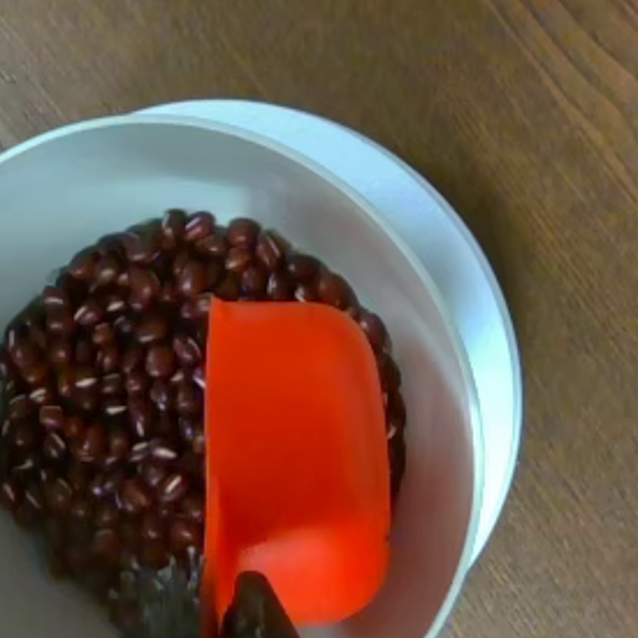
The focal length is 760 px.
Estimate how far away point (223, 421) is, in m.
0.105
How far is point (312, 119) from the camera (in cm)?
17.6
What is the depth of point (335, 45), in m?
0.211
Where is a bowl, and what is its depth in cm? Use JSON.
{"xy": [10, 627], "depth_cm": 16.1}
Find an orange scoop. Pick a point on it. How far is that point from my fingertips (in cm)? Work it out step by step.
Where the fingertips would meet: at (221, 609), depth ~ 9.5 cm
Orange scoop: at (293, 411), depth ~ 10.6 cm
Ahead = object depth - fingertip depth = 10.6 - 9.5 = 1.1 cm
Right of the fingertips ~ 1.0 cm
Down from the fingertips ~ -2.4 cm
Distance = sqrt(ahead**2 + right**2 + down**2) = sqrt(1.1**2 + 1.0**2 + (-2.4)**2) = 2.8 cm
